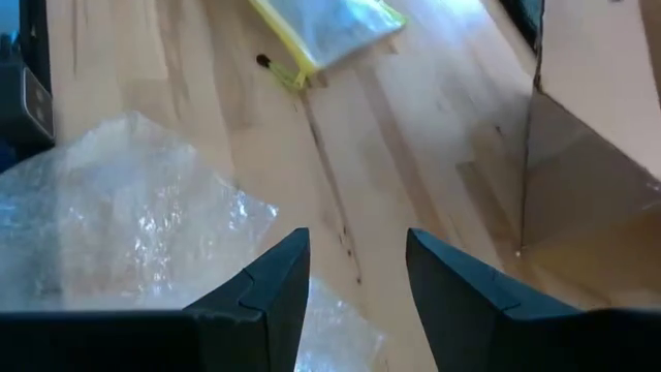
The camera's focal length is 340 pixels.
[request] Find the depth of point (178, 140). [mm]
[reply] approx. 310 mm
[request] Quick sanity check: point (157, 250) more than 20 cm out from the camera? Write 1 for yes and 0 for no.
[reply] 1
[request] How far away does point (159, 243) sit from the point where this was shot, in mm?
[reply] approx. 257 mm
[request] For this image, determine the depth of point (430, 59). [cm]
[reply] approx. 49.9 cm
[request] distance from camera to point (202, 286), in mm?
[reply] approx. 251 mm
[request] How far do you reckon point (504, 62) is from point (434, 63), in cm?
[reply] approx. 16.2 cm
